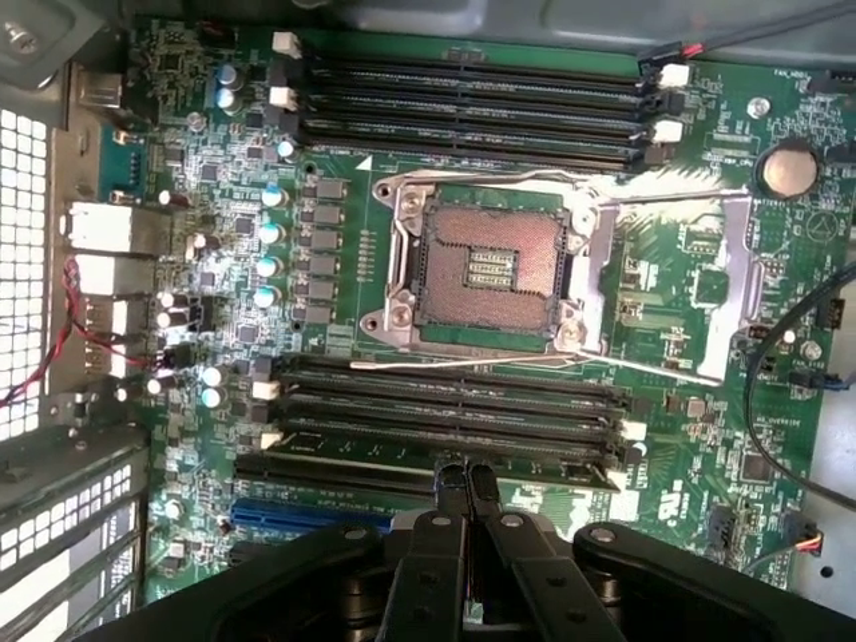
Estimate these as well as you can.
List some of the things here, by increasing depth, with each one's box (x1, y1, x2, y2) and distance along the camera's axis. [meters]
red wire: [0, 257, 147, 408], 0.201 m
green motherboard: [99, 19, 856, 601], 0.223 m

